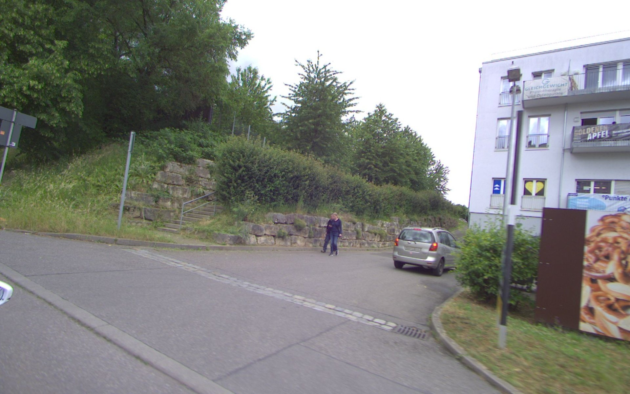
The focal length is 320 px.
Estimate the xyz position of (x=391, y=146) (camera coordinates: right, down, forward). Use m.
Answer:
(7.96, -6.00, 34.16)

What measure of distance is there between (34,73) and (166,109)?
558 centimetres

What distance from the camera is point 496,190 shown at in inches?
979

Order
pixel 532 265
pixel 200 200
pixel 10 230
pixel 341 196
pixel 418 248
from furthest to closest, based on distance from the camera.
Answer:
pixel 341 196
pixel 200 200
pixel 418 248
pixel 10 230
pixel 532 265

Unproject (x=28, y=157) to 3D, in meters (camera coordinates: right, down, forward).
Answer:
(-14.23, -2.30, 16.01)

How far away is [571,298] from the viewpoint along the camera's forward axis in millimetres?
5825

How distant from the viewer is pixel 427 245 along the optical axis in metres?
11.0

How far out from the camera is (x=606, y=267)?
5.61 m

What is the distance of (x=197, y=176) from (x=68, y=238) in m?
7.20

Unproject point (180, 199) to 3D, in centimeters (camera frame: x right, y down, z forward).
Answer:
(-567, -26, 1348)

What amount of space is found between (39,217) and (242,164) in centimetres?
606

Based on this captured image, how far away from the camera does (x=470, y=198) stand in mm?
25750

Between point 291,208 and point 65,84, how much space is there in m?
10.2

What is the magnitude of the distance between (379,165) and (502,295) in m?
28.0

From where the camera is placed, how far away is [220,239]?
10533mm

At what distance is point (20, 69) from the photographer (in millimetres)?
11996

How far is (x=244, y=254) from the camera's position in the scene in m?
10.00

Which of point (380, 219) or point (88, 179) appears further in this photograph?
point (380, 219)

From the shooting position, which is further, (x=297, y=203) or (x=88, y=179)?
(x=297, y=203)

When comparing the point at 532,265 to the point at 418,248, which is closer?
the point at 532,265

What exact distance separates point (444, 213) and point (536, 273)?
35485mm

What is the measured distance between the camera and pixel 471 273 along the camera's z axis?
23.2ft

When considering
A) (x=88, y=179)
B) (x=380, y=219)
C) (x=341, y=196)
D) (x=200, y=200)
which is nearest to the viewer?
(x=88, y=179)
